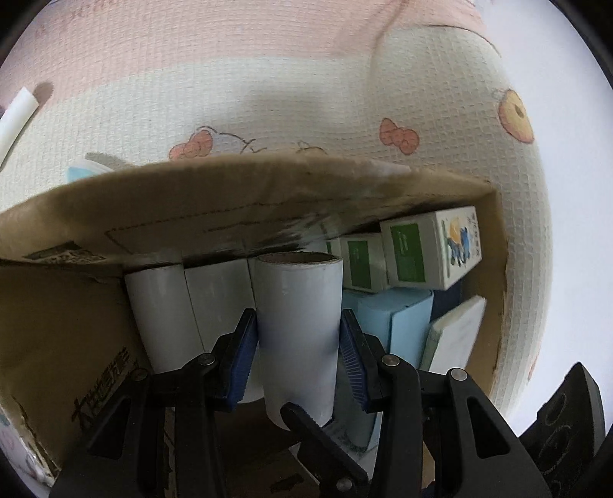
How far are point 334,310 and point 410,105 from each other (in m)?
0.23

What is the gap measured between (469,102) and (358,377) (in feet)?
0.79

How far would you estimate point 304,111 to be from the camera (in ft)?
0.84

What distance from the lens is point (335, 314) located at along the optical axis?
106mm

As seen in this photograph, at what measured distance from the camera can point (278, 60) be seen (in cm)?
23.0

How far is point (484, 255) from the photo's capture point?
6.41 inches

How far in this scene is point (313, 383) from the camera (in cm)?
10.3

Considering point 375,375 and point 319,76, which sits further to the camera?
point 319,76

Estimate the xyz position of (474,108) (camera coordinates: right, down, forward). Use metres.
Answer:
(0.159, -0.135, 0.142)

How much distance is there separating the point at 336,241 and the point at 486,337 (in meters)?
0.18

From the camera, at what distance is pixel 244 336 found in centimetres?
9.6

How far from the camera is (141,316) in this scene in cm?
12.0

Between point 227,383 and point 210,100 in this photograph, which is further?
point 210,100

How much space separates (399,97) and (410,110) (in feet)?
0.07

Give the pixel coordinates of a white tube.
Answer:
(15,114)

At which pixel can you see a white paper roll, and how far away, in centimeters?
(297, 326), 9.7 centimeters

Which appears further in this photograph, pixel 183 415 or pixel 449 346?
pixel 449 346

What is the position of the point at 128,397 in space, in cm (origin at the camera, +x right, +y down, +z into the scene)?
(-5.6, 4.6, 5.0)

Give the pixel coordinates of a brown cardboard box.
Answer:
(230, 202)

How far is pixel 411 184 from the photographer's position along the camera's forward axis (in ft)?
0.27
